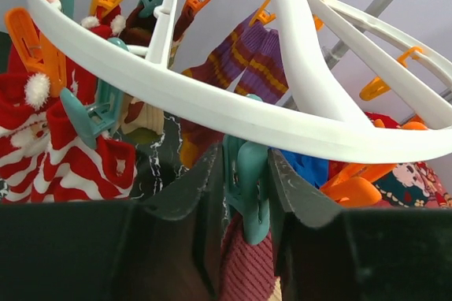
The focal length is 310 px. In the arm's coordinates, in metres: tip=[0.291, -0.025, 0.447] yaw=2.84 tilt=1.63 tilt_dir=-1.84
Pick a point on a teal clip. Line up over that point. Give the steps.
Teal clip: pixel (91, 127)
Where the gripper would land: (249, 154)
Offset right in the image: about -0.075 m
Offset up in the image: about 0.032 m
Image right, in the arm's axes = (cos(yaw), sin(yaw)) = (cos(2.84), sin(2.84)) = (-0.955, 0.297)
Image up, in the arm's axes = (-sin(yaw), cos(yaw)) = (-0.297, -0.955)
Move = offset right * image right + offset up * image up = -0.075 * (-0.955, 0.297) + 0.032 * (-0.297, -0.955) = (0.062, -0.053) m
Goal = tip + move = (0.291, -0.025) + (0.062, -0.053) = (0.353, -0.078) m
Distance to move = sqrt(0.062^2 + (-0.053)^2) = 0.082 m
Lined up already (within 0.02 m)? 0.082 >= 0.02, so no
